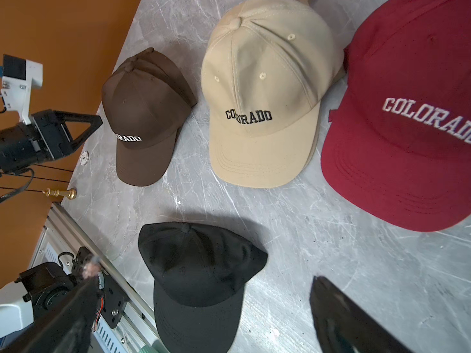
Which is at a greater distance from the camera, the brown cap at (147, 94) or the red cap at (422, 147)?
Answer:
brown cap
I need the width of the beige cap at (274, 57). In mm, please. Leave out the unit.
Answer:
179
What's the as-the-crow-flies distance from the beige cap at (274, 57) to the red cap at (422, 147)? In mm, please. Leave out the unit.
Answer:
182
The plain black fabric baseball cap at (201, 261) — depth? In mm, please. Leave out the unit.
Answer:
307
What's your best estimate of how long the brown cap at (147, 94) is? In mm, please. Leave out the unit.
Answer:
254
